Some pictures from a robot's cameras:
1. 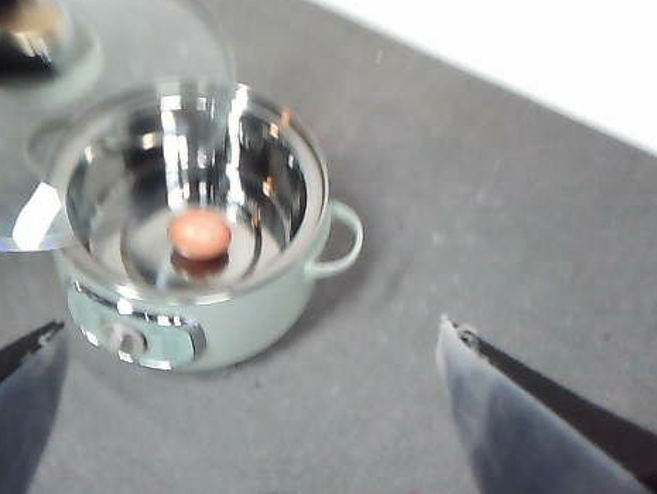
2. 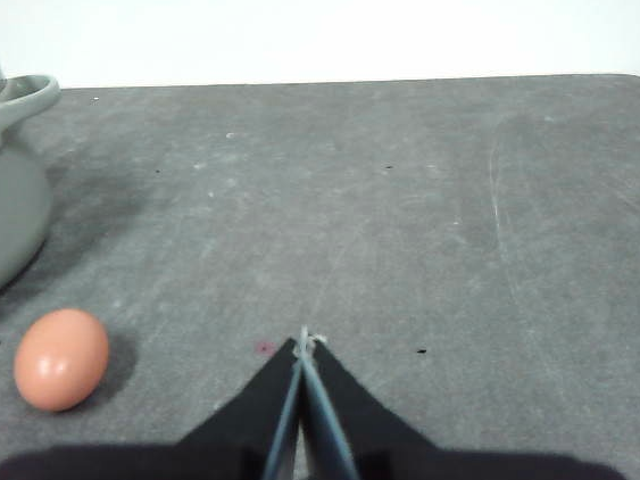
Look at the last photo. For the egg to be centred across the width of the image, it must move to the right.
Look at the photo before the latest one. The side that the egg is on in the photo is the left.
